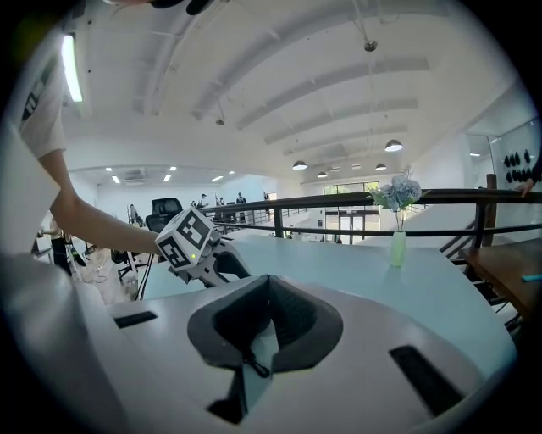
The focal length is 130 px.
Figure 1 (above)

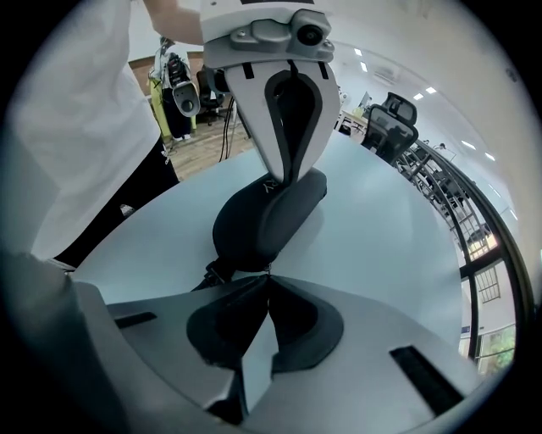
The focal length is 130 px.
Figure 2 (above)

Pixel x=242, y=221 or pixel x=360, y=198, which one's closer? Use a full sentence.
Of pixel x=360, y=198 and pixel x=242, y=221, the one in front from the camera's view is pixel x=242, y=221.
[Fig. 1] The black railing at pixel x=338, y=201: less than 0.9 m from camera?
Yes
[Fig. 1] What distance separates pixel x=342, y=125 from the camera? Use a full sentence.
The camera depth at pixel x=342, y=125 is 3.38 m.
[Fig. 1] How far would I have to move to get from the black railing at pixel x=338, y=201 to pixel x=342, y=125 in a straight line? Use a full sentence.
A string stretched from the black railing at pixel x=338, y=201 to pixel x=342, y=125 would measure 4.38 m.
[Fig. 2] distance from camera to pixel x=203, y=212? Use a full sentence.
The image puts pixel x=203, y=212 at a depth of 0.15 m.
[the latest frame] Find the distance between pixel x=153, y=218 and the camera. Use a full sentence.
The camera depth at pixel x=153, y=218 is 0.13 m.
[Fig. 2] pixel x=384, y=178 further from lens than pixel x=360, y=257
Yes
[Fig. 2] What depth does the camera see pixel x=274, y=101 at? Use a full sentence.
From the lens, pixel x=274, y=101 is about 0.07 m away.
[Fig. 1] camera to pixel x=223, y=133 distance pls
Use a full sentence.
From the lens, pixel x=223, y=133 is about 3.45 m away.
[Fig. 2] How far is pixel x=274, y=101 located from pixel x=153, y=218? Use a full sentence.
A string stretched from pixel x=274, y=101 to pixel x=153, y=218 would measure 0.19 m.
